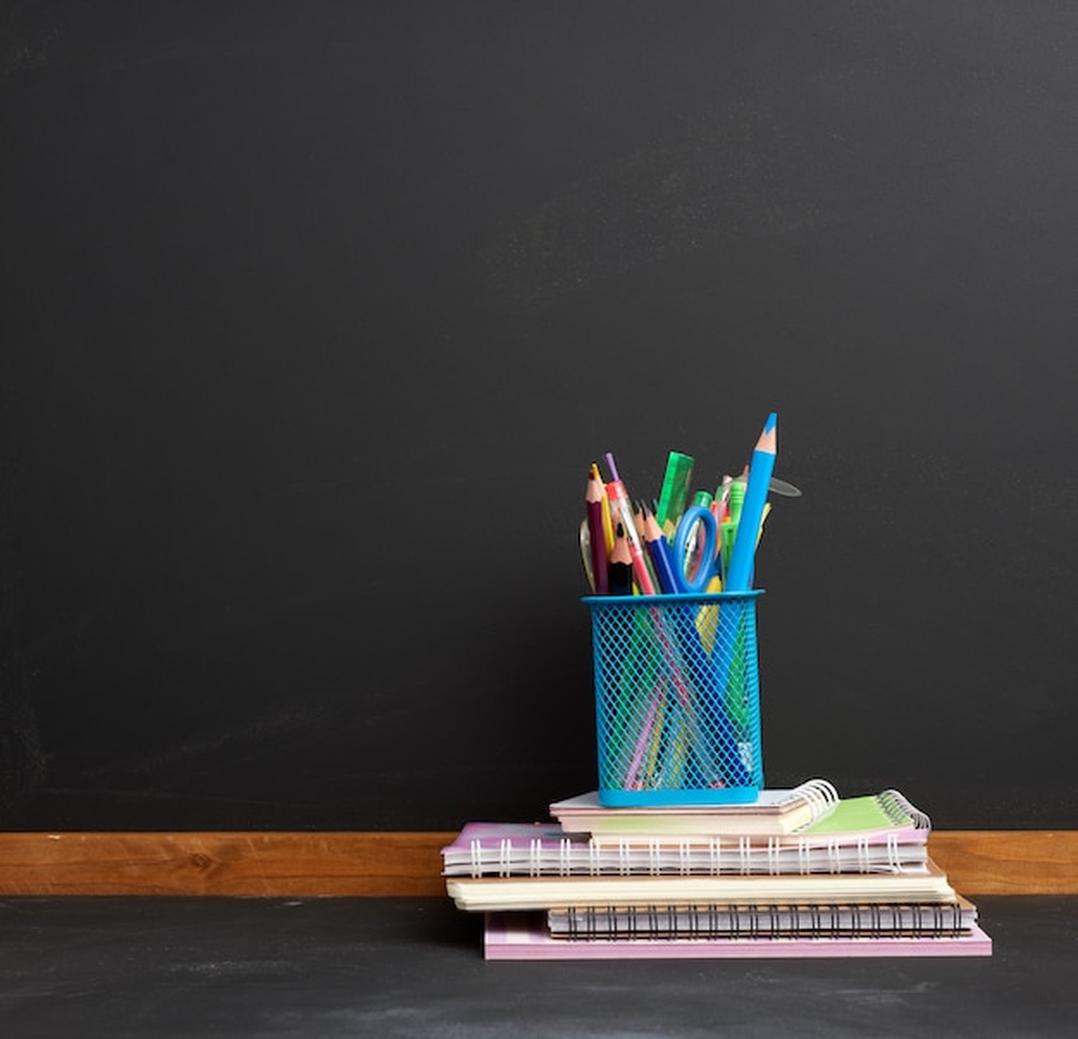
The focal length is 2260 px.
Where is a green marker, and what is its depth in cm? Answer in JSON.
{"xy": [732, 521], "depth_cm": 107.7}
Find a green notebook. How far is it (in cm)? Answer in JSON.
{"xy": [868, 817], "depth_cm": 105.4}
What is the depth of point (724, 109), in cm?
117.6
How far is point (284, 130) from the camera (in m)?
1.196
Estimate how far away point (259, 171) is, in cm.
119.6
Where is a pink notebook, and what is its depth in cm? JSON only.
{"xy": [725, 948], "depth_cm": 100.7}
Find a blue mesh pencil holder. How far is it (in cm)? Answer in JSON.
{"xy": [677, 698], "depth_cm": 105.3}
